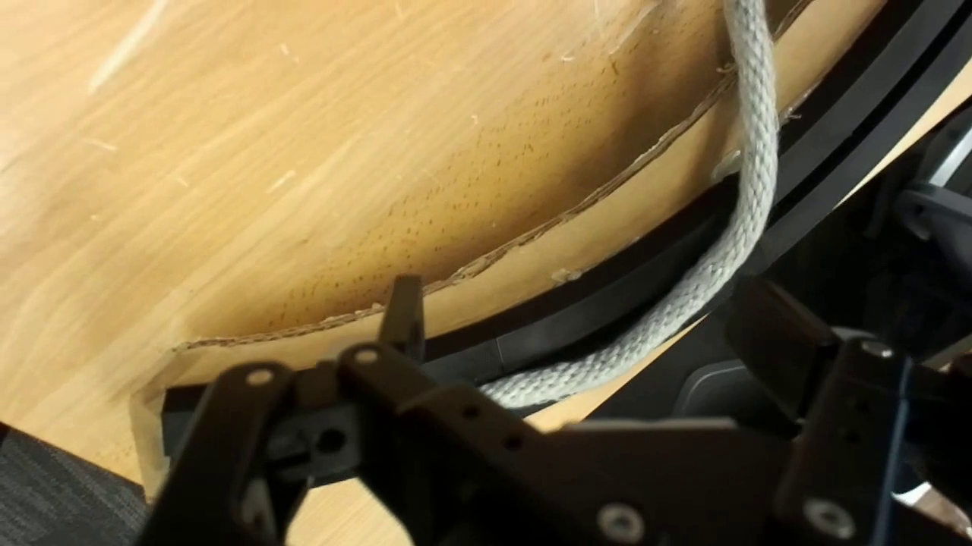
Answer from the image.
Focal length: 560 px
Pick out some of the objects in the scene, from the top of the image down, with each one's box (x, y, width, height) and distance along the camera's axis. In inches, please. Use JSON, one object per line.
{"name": "grey braided rope", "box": [482, 0, 296, 408], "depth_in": 10.3}
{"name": "brown cardboard strip", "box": [131, 0, 752, 496], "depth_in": 12.1}
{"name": "black curved track", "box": [163, 0, 809, 453], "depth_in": 12.1}

